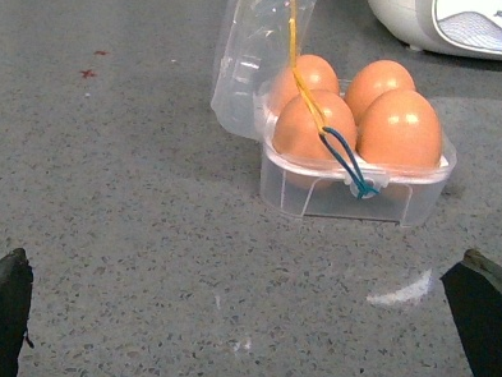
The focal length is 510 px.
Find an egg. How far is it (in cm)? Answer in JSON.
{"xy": [400, 127], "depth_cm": 25.1}
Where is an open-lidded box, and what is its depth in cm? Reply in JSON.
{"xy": [298, 179], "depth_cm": 25.5}
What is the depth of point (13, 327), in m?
0.091
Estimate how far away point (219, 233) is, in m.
0.258
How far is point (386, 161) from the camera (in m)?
0.254
